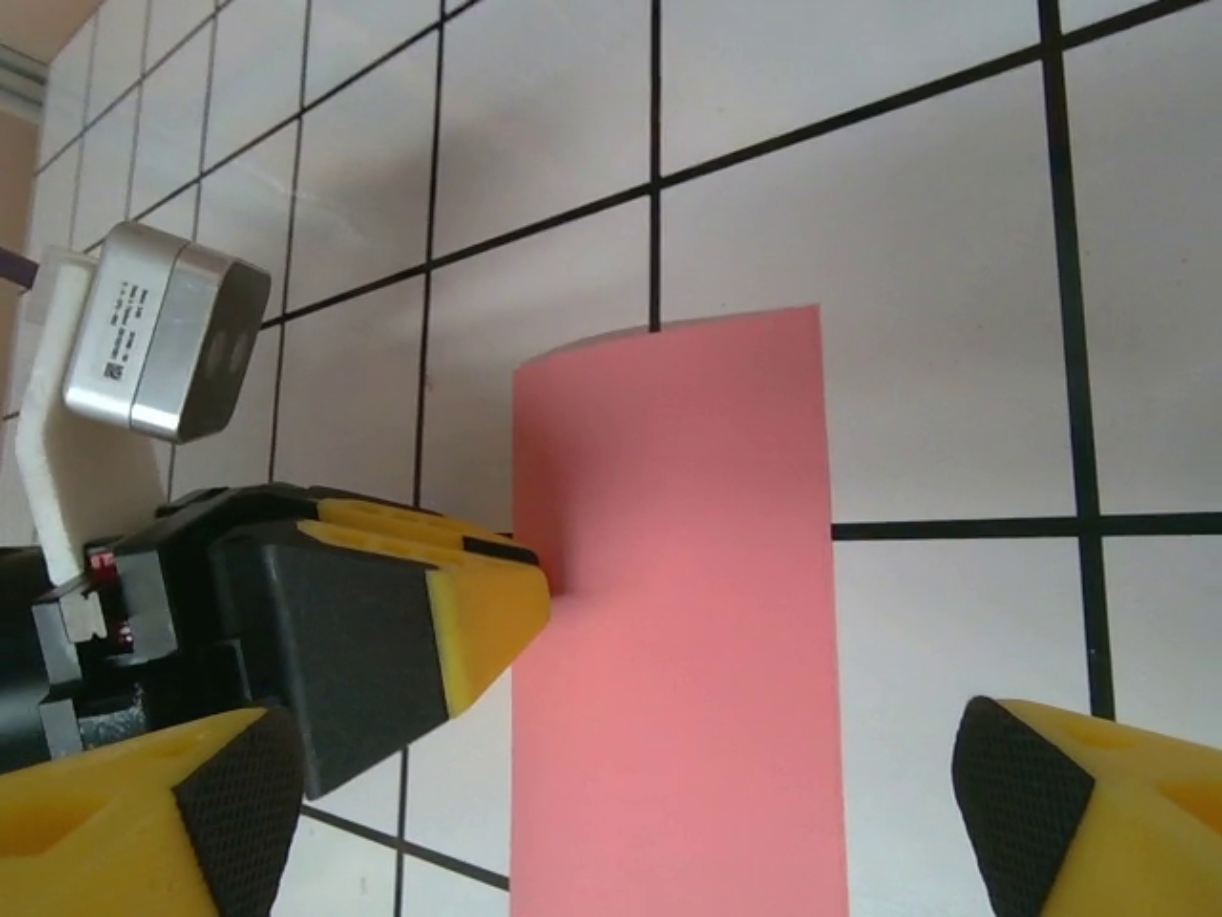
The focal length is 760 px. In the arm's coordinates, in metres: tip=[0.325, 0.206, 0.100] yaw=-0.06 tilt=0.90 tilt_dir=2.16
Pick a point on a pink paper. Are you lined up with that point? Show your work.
Pink paper: at (676, 707)
Where the gripper would land if lowered vertically: (877, 692)
Error right in the picture ≈ -0.052 m
Error up in the picture ≈ -0.006 m
Picture right, in the arm's axes = (cos(yaw), sin(yaw)) = (cos(-0.06), sin(-0.06)) = (0.998, -0.060)
Picture up, in the arm's axes = (-sin(yaw), cos(yaw)) = (0.060, 0.998)
Move = error right × picture right + error up × picture up = -0.052 × (0.998, -0.060) + (-0.006) × (0.060, 0.998) = (-0.052, -0.003) m
Target = tip + move = (0.325, 0.206) + (-0.052, -0.003) = (0.273, 0.203) m
Distance to move = √((-0.052)² + (-0.003)²) = 0.052 m
Lined up (within 0.02 m)? 0.052 ≥ 0.02, so no
